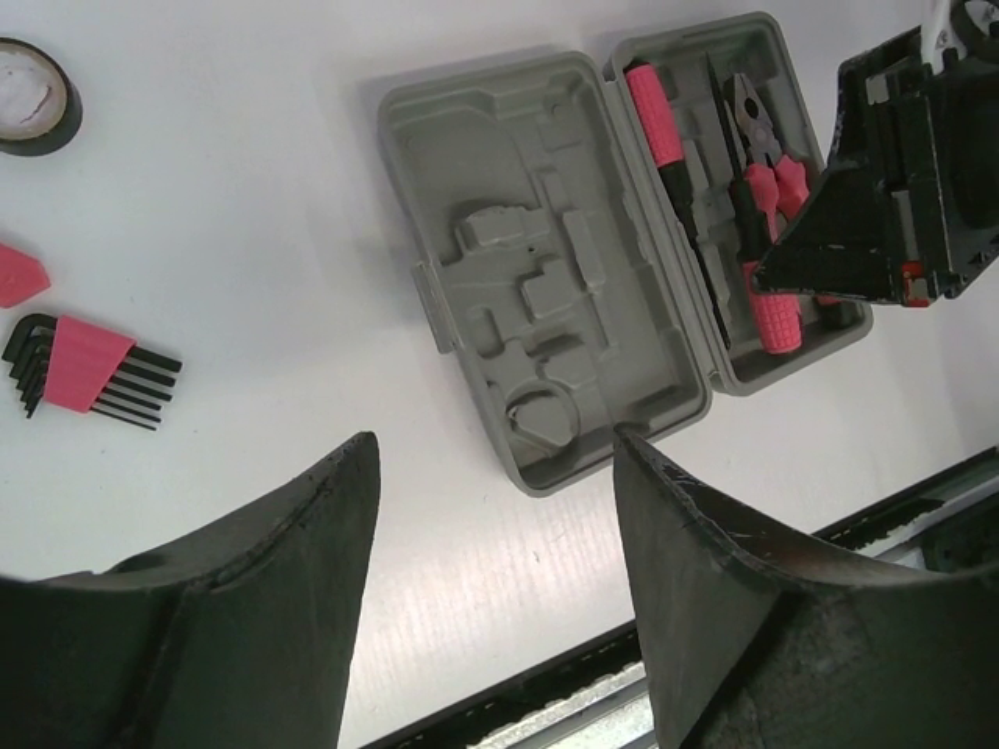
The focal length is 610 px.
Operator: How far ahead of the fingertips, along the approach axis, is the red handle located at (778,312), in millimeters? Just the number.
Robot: 156
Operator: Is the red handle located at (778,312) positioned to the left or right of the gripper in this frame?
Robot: right
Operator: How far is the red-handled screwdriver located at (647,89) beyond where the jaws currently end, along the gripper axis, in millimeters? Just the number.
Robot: 239
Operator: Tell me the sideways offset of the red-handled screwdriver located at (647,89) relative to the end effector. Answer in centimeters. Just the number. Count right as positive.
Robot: 7.9
